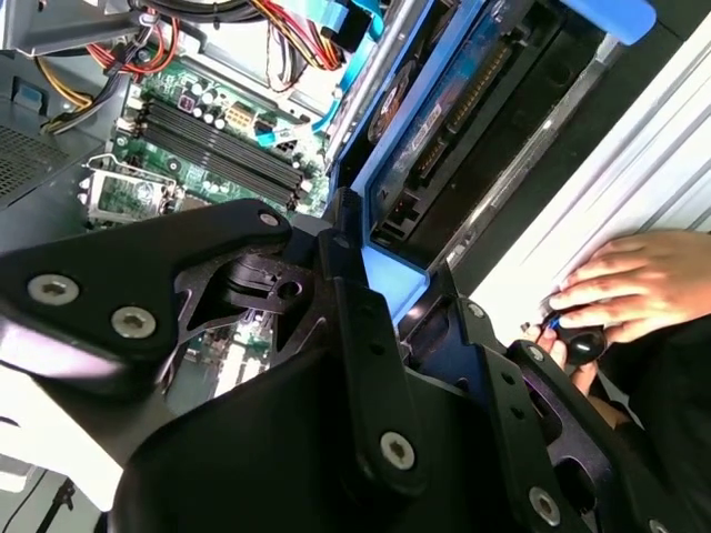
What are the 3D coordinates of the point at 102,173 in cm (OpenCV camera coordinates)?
(-20.0, -7.2, 34.7)

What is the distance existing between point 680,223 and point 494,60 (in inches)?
15.76

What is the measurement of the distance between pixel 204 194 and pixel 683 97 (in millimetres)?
404

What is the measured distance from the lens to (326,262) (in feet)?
0.347

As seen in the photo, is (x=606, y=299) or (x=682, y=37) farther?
(x=606, y=299)

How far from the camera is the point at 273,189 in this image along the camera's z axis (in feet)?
1.219

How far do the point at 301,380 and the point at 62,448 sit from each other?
37 millimetres

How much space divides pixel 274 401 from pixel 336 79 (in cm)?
31.0

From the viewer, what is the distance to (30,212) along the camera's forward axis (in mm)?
293

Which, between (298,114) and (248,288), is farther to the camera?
(298,114)

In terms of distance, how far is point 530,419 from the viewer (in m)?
0.086

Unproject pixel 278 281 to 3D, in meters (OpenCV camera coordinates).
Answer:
(-0.019, 0.004, 0.108)

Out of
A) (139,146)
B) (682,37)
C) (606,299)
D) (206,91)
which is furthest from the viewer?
(606,299)

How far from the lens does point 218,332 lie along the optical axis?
1.490ft

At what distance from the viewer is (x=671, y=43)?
0.176 m

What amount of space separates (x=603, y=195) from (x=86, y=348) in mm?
436

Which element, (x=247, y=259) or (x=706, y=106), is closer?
(x=247, y=259)

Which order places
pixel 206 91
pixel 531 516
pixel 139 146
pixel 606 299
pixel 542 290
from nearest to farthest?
pixel 531 516 < pixel 206 91 < pixel 139 146 < pixel 606 299 < pixel 542 290

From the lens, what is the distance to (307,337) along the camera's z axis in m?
0.099

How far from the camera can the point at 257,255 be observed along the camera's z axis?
0.337 feet

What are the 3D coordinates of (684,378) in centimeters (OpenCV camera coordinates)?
(43.0, 14.8, 56.5)

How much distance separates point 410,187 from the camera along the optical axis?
0.136 meters
